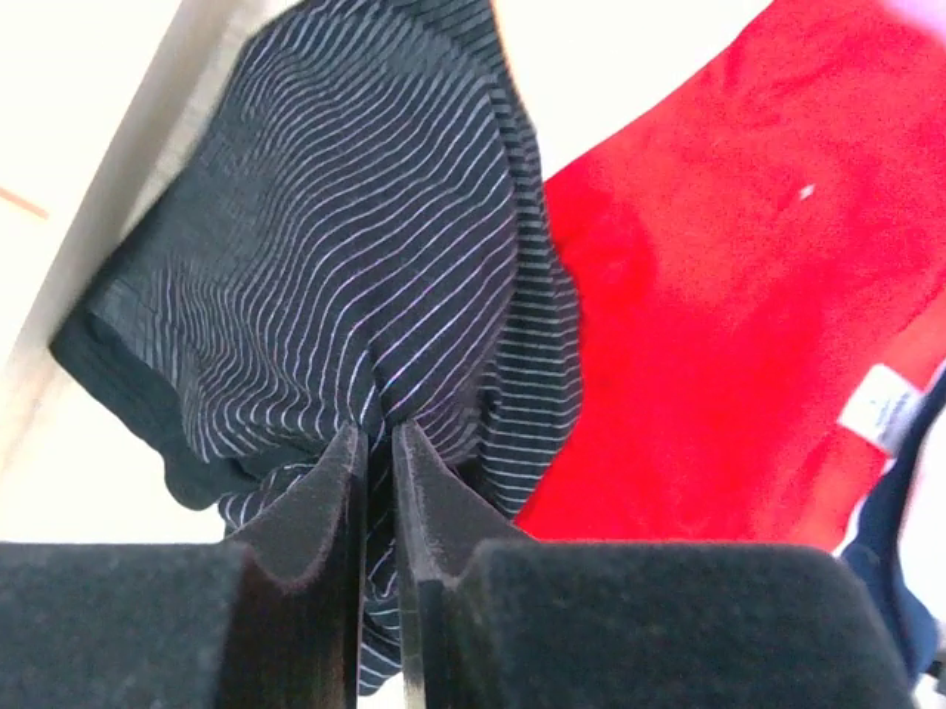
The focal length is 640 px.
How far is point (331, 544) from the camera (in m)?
0.078
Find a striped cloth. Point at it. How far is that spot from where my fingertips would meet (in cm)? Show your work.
Where the fingertips would meet: at (380, 431), depth ≈ 15.0 cm
Striped cloth: at (330, 291), depth ≈ 18.7 cm
Forward = object depth - fingertip depth = 18.7 - 15.0 = 3.7 cm
Right of the fingertips ≈ -1.5 cm
Down from the fingertips ≈ -3.7 cm
Straight-line distance = √(forward² + right² + down²) = √(3.7² + (-1.5)² + (-3.7)²) = 5.4 cm
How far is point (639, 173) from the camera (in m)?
0.274
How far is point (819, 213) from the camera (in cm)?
26.5
